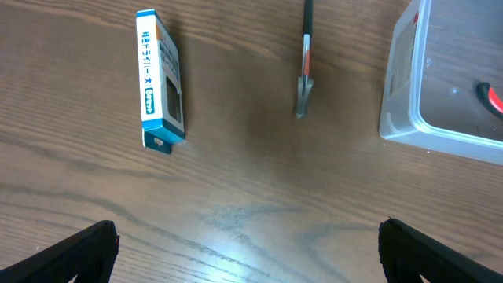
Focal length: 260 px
1. Say how far the tool tip is from the blue-and-white box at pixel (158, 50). (Unit: centimetres) Tell me briefly.
My estimate: 23.4 cm.
